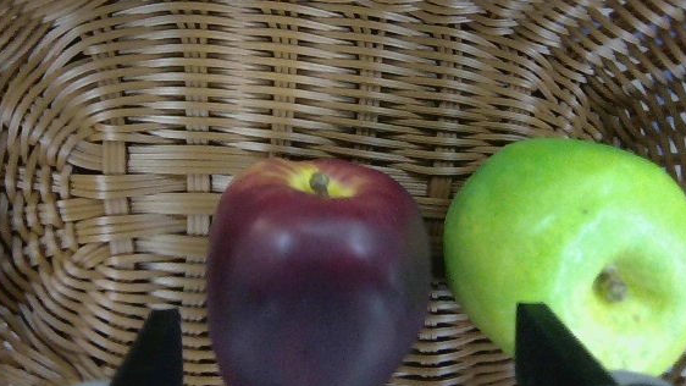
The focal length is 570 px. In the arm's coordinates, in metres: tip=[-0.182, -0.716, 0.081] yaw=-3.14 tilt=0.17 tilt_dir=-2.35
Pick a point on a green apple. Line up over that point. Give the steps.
Green apple: at (570, 225)
Going straight down, the gripper lands at: (342, 317)
Gap right in the picture: about 0.072 m
Gap up in the picture: about 0.023 m
Picture right, in the arm's axes = (cos(yaw), sin(yaw)) = (cos(-3.14), sin(-3.14)) = (-1.000, -0.002)
Picture up, in the arm's axes = (-sin(yaw), cos(yaw)) = (0.002, -1.000)
Move = gap right * picture right + gap up * picture up = 0.072 * (-1.000, -0.002) + 0.023 * (0.002, -1.000) = (-0.072, -0.023) m
New position = tip + move = (-0.182, -0.716) + (-0.072, -0.023) = (-0.254, -0.739) m
Distance to move = sqrt((-0.072)^2 + (-0.023)^2) = 0.076 m
Lined up already (within 0.02 m)? 0.076 >= 0.02, so no
